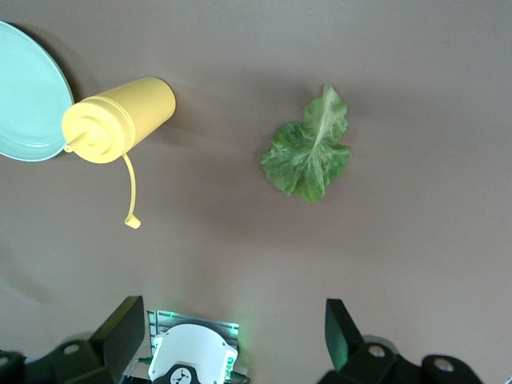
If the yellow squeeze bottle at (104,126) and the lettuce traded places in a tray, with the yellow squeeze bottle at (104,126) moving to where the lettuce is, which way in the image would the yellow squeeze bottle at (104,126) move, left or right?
right
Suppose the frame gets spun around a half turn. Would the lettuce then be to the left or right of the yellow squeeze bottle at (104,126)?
left
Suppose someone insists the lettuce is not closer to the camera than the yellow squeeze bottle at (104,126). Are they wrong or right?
right
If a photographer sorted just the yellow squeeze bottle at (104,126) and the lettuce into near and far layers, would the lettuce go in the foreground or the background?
the background
